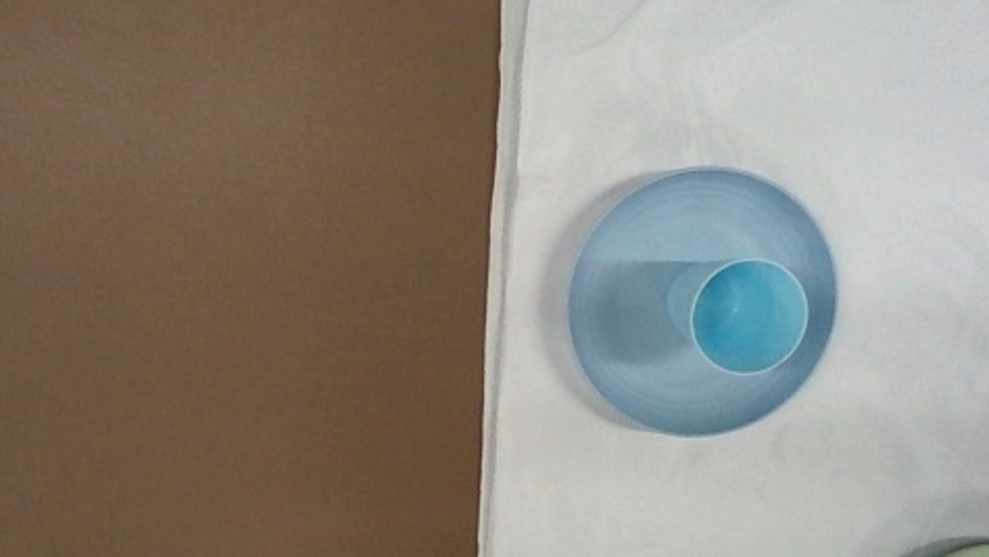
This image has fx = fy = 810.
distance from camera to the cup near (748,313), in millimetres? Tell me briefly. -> From the lens, the cup near (748,313) is about 570 mm away.
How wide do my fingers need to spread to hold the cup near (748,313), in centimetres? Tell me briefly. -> The cup near (748,313) is roughly 8.8 cm across.
